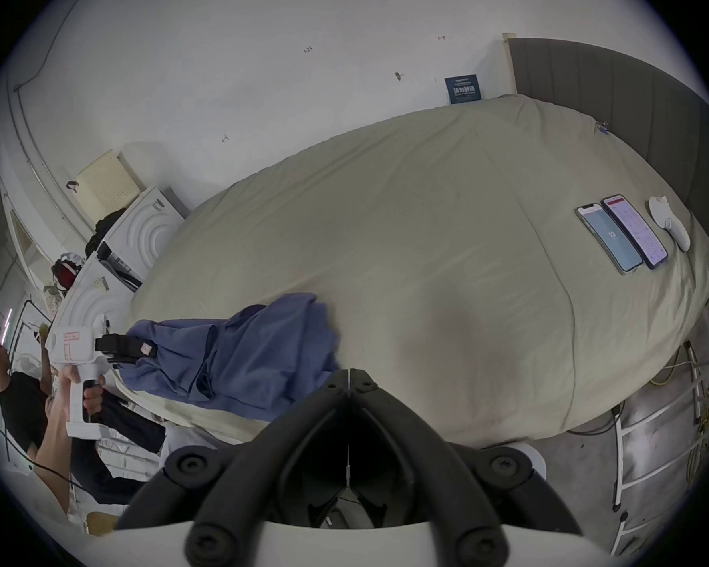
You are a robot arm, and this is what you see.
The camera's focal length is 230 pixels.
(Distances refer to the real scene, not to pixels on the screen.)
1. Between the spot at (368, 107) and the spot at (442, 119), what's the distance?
0.466 m
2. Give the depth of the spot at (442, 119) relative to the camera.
0.629 m
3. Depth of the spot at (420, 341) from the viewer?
0.255 m
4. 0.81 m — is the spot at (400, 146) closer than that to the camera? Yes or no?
yes
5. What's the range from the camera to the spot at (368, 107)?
0.902 m
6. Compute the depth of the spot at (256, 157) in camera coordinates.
1.108 m
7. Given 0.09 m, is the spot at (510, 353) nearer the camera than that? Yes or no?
no
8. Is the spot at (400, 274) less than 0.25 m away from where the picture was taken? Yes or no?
no
